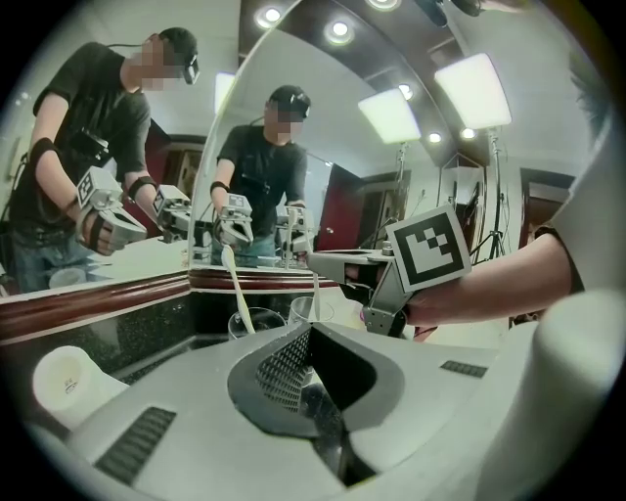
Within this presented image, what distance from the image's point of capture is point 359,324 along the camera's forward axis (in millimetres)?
290

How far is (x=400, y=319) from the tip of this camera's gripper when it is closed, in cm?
10.6

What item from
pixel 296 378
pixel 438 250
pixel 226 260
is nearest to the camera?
pixel 296 378

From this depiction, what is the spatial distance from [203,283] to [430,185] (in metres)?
1.947

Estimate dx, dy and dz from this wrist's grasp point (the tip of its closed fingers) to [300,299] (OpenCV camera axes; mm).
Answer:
(-24, 45, 160)

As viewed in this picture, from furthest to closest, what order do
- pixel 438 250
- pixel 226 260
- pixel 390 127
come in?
pixel 390 127 → pixel 226 260 → pixel 438 250

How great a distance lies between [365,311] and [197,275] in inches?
9.68

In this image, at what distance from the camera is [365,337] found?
0.080 meters

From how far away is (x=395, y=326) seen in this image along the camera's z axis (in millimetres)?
144

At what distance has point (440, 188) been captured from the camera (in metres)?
1.160

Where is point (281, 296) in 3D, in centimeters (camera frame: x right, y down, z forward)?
(-5.4, 9.5, 27.3)

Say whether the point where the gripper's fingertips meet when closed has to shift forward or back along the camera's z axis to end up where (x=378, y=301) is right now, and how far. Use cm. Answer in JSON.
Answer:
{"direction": "forward", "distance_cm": 2.7}

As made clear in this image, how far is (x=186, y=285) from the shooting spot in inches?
7.12

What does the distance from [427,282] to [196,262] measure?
0.290m

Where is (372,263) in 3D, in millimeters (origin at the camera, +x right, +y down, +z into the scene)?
(68, 17, 151)

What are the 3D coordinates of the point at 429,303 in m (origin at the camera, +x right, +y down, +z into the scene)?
(0.126, 0.058, 0.123)

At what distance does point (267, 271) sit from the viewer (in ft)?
0.838

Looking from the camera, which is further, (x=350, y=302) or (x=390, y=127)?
(x=390, y=127)

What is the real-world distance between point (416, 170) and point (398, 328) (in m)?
1.962

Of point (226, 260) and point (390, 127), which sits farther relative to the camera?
point (390, 127)

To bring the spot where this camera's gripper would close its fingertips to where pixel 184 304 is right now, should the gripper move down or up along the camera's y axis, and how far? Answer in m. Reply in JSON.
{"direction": "down", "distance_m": 0.035}

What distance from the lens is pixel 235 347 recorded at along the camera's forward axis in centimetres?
6.6

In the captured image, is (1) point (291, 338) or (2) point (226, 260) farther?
(2) point (226, 260)

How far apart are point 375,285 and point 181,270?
264mm

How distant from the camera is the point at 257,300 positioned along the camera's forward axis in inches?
9.89

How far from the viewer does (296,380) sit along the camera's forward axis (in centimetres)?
7.9

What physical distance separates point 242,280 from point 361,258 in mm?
190
